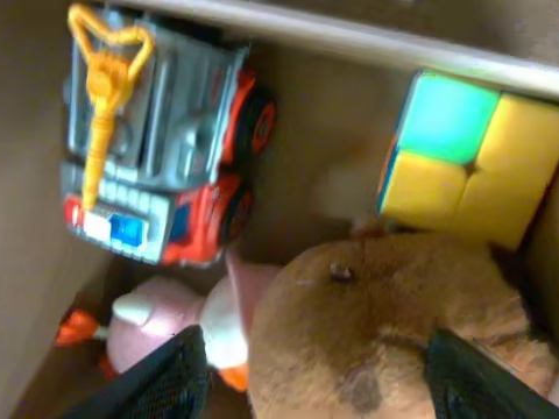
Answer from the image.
What's the sideways correction so the jaws line up with the brown plush toy @ x=361, y=298? (in metres) Answer in JSON. Count right as positive.
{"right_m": 0.01}
What's the sideways correction so the jaws line up with the pink toy @ x=162, y=307? (in metres) Answer in JSON. Count right as positive.
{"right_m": -0.07}
What's the sideways correction so the jaws line up with the toy truck? (in metres) Answer in JSON. Positive means right.
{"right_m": -0.05}
